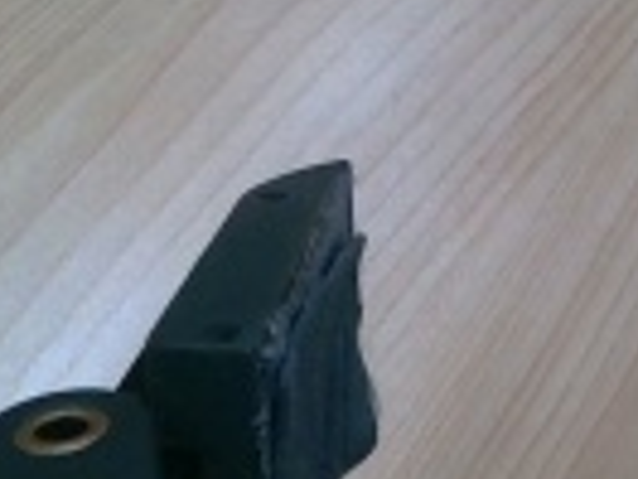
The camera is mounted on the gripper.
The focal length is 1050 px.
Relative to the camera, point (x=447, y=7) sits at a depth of 0.239 metres.
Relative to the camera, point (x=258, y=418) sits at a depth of 0.074 metres.
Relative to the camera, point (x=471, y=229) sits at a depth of 0.212 metres.
